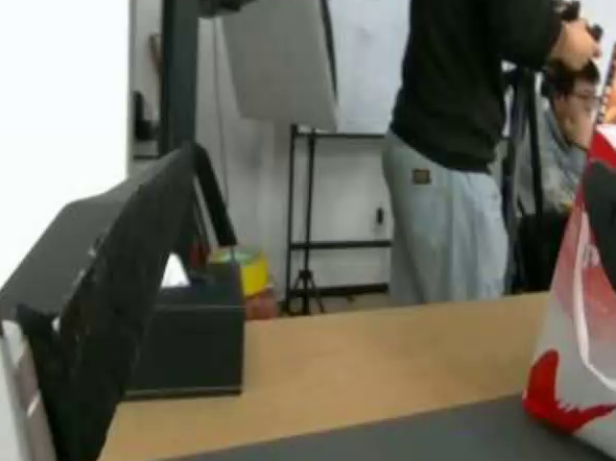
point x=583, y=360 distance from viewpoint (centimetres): 52.7
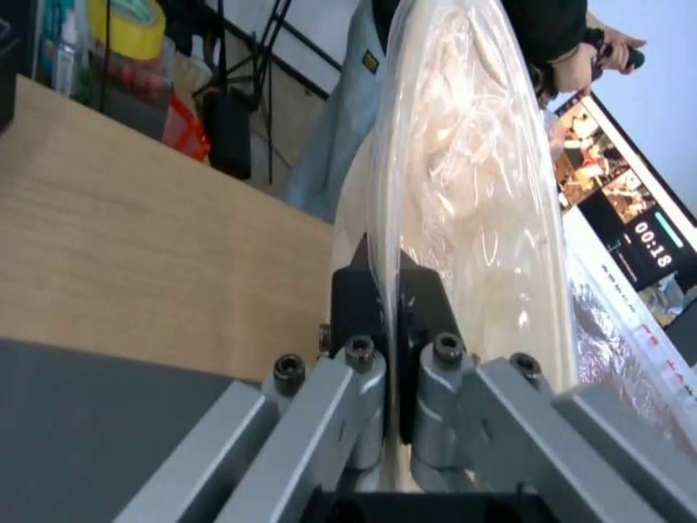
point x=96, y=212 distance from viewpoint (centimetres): 42.2
